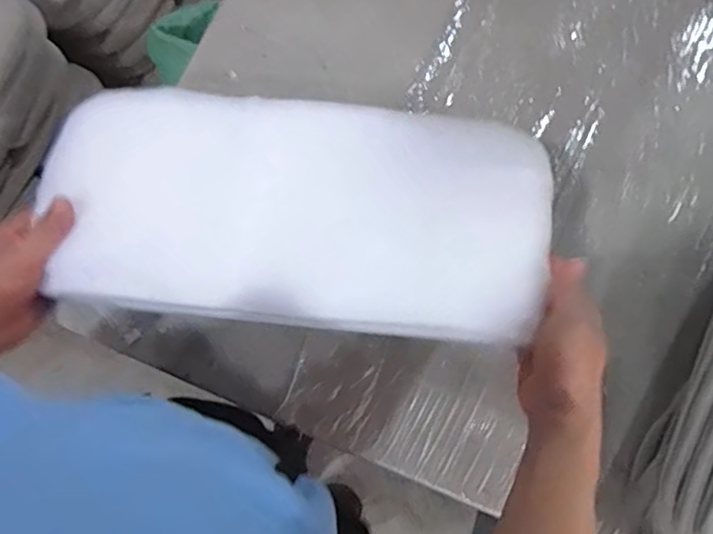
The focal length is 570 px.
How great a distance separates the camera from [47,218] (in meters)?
0.499

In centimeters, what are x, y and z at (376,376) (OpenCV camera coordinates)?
(2.3, 12.0, 63.4)

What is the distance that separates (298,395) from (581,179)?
412 millimetres

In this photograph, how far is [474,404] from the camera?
0.630 m

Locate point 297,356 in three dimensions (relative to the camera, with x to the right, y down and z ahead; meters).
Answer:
(-0.066, 0.100, 0.643)

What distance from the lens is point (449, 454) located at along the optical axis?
63.0 centimetres

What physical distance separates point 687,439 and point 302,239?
1.301 ft

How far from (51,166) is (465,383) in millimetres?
464

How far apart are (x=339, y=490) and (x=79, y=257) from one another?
94.5 cm

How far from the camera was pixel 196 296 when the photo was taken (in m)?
0.523

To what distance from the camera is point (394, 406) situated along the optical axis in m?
0.634

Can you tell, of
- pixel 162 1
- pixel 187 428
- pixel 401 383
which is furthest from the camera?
pixel 162 1

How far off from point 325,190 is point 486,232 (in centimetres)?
15.5

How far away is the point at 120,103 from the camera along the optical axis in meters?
0.547

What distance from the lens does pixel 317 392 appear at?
0.636 metres

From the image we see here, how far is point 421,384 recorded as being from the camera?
63.4 cm

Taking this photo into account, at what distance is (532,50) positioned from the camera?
708mm

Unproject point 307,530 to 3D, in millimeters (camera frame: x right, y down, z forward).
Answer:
(-35, 188, 412)

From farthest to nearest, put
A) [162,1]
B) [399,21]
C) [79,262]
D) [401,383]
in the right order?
[162,1], [399,21], [401,383], [79,262]

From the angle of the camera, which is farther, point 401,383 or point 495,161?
point 401,383

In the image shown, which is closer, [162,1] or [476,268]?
[476,268]

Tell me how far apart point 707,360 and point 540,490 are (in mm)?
238
